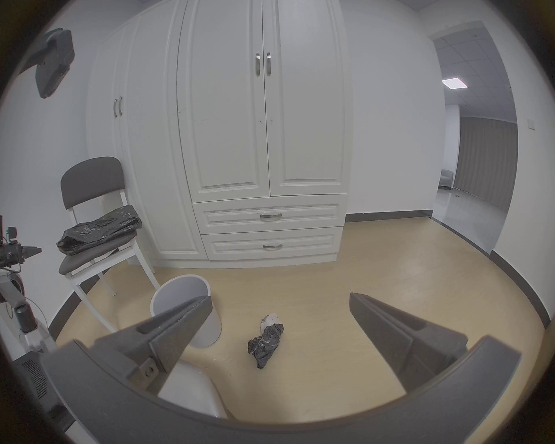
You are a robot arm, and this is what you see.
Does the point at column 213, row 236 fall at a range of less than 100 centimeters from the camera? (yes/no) Yes.
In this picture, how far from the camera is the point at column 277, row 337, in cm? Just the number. 46.5
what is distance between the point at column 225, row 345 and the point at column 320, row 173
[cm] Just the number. 85.4
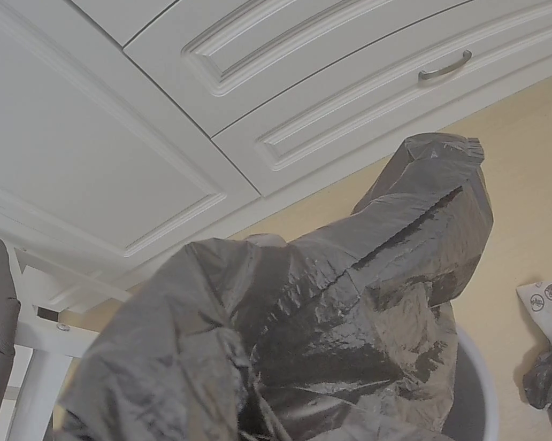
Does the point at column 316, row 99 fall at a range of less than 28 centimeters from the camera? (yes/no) No.
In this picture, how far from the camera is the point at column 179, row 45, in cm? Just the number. 29.7
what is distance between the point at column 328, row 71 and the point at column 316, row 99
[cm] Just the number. 4.7
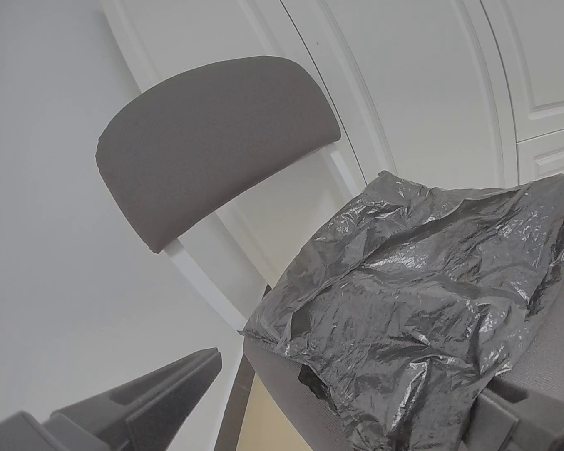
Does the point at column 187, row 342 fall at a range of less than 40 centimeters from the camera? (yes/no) No.
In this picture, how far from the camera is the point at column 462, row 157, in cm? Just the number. 37.7
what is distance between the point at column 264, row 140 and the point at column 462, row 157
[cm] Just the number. 43.7
